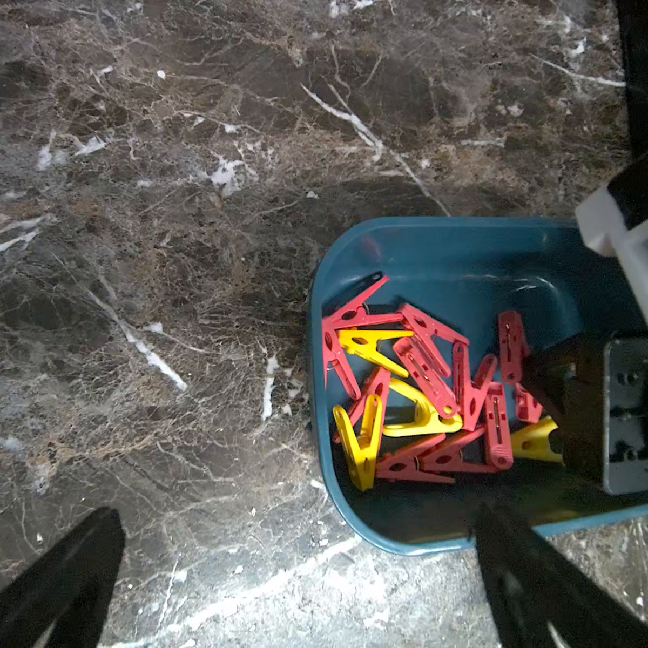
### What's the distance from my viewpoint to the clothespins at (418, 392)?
About 24.4cm

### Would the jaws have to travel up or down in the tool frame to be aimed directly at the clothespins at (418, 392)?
Down

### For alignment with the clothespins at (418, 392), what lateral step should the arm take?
Right by 8.4cm

